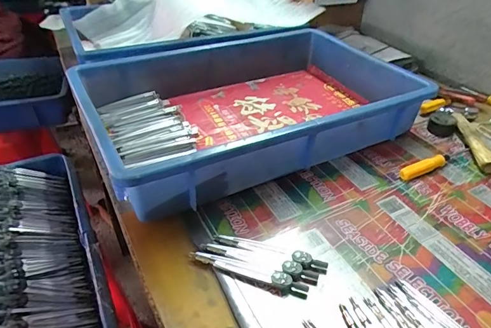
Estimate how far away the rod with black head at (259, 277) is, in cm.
33.9
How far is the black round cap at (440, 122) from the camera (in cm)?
55.2
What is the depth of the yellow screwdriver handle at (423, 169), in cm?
46.9
